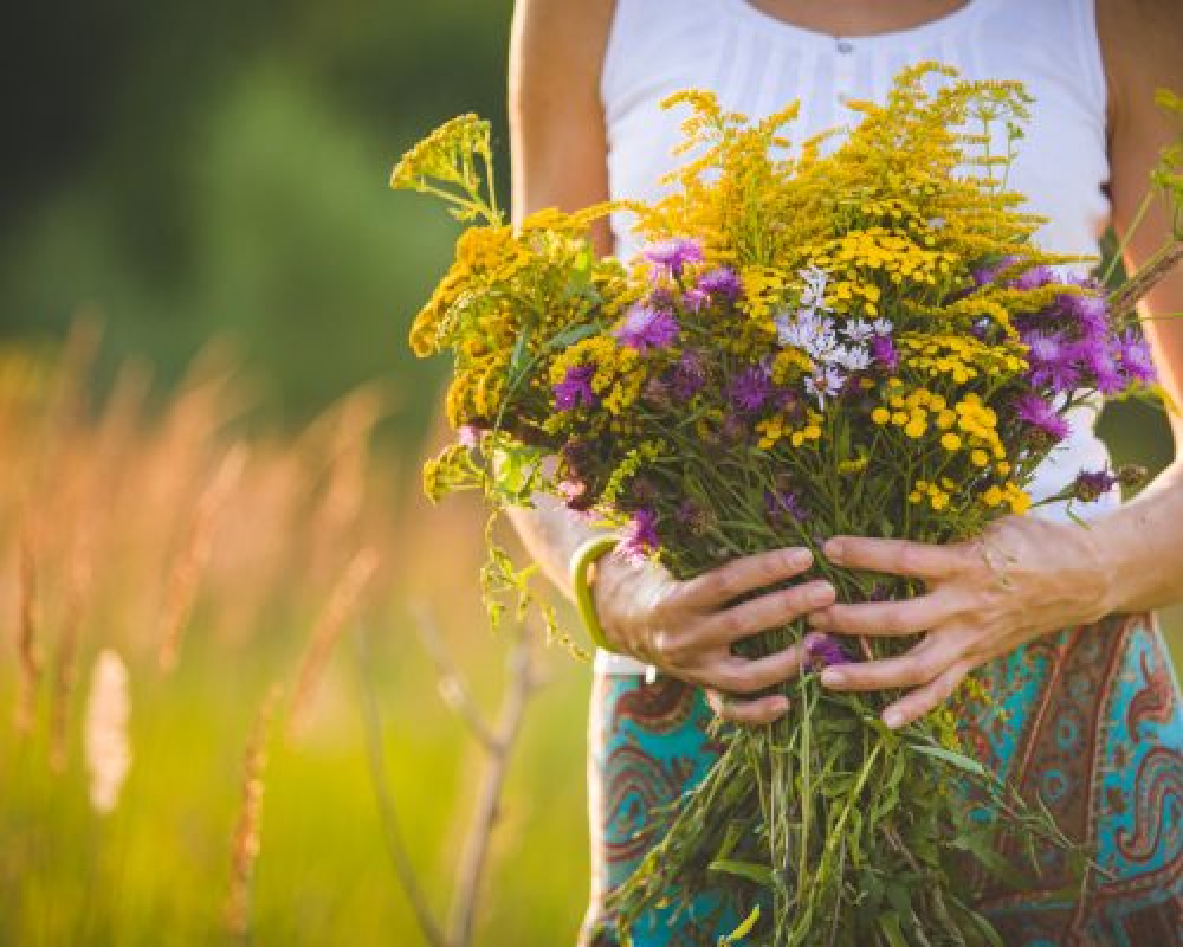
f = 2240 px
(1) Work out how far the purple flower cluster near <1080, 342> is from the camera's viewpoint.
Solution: 1.26 meters
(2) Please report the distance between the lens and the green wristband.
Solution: 1.41 meters
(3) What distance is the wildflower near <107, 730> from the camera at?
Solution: 1.71 meters
